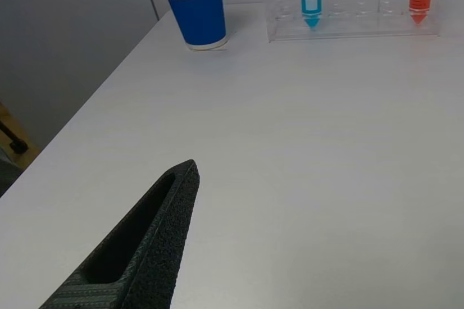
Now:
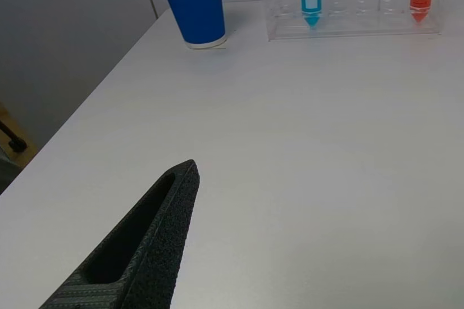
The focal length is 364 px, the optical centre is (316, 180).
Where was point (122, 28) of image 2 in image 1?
[123, 30]
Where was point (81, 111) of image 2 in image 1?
[82, 112]
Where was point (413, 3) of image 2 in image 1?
[412, 5]
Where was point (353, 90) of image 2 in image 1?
[353, 91]
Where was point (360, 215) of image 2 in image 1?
[360, 214]
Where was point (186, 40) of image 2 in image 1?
[187, 42]
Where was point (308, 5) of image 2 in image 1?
[308, 7]
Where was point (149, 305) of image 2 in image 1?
on the gripper
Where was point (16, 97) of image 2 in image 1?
[16, 99]
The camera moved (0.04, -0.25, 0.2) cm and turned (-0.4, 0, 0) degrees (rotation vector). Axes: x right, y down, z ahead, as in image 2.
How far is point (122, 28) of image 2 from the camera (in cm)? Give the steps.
Match in image 1: (123, 30)
Lens distortion: small
Without the rotation = (123, 30) rotated by (0.4, 0, 0) degrees = (122, 27)
Disparity in y = 27 - 28 = -1 px, too small to triangulate
Estimated depth ≈ 73.3 cm
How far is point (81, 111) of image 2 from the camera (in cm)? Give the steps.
Match in image 1: (82, 112)
Lens distortion: small
Without the rotation = (82, 112) rotated by (0.4, 0, 0) degrees = (82, 109)
Disparity in y = 109 - 111 = -2 px, too small to triangulate
Estimated depth ≈ 40.1 cm
